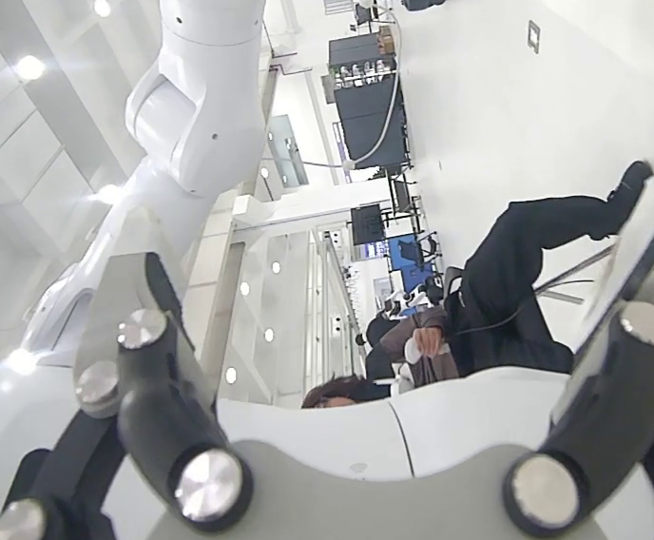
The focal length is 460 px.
From where the picture was taken, pixel (x=599, y=206) is about 4 feet away.
The z-distance from the camera to pixel (x=317, y=255) is 20 feet.
The distance from the camera to pixel (x=285, y=240) comes out to 20 feet.
The picture puts pixel (x=299, y=263) at a depth of 20 feet.
From the look of it, pixel (x=370, y=239) is 19 feet from the camera.
Of pixel (x=348, y=425) and pixel (x=131, y=368), the shallower in depth is pixel (x=131, y=368).
The segment joining pixel (x=370, y=239) and pixel (x=285, y=240) has a length of 4 feet.
